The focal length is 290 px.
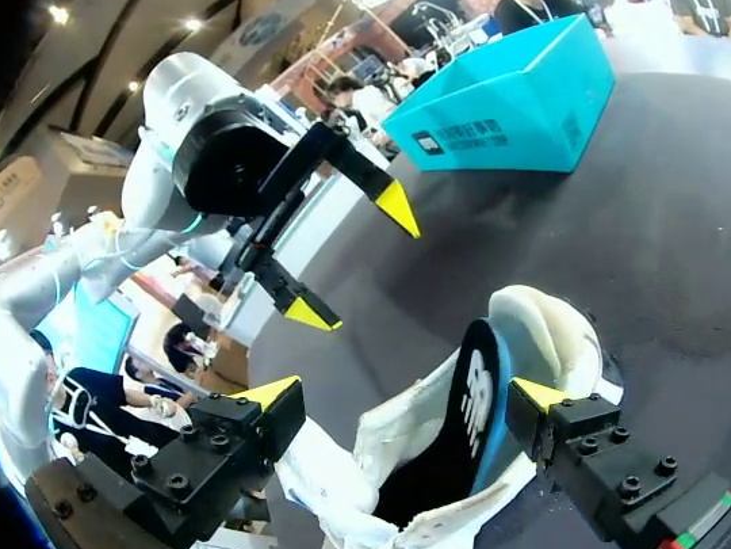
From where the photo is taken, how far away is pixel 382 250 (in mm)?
503

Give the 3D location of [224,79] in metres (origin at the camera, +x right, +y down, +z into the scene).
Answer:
(-0.149, -0.191, 0.209)

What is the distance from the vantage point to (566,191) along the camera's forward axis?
0.258 metres

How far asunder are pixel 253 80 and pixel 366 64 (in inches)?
97.89

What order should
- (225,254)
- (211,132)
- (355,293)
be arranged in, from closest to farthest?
(211,132) → (355,293) → (225,254)

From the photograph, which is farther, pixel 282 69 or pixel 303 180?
pixel 282 69

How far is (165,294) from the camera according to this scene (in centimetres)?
349.8

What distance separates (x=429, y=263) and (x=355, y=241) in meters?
0.272

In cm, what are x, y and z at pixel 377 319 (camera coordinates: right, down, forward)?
(1.6, 6.2, 39.4)

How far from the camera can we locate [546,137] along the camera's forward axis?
0.255 meters

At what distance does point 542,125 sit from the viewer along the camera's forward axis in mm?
245

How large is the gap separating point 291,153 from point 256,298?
3.718 feet

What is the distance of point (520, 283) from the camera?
24.8 centimetres

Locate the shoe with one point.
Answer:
[555, 334]

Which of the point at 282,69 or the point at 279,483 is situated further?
the point at 282,69

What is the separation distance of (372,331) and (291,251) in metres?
0.916

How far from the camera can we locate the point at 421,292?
357 millimetres

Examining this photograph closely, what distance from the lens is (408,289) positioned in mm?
381
